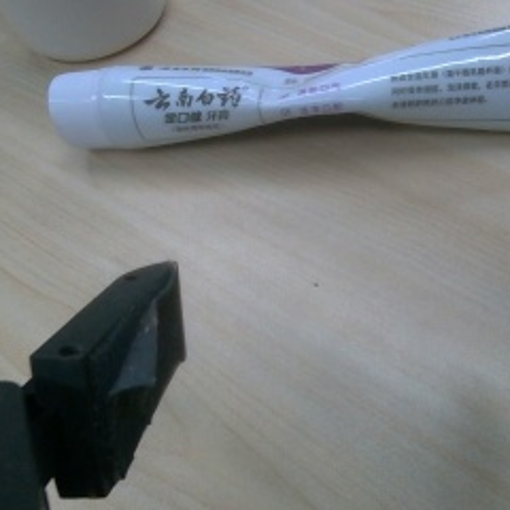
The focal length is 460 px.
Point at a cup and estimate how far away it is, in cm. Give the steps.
Pixel: (75, 30)
Edge pixels: (15, 30), (149, 30)
Size in the image = 149 - 15 = 134 px
True size ~ 5.7 cm
Distance = focal length * true size / size in the image = 460 * 5.7 / 134 = 19.6 cm
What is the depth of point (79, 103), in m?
0.16
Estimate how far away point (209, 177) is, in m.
0.17
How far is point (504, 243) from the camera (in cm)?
14.6
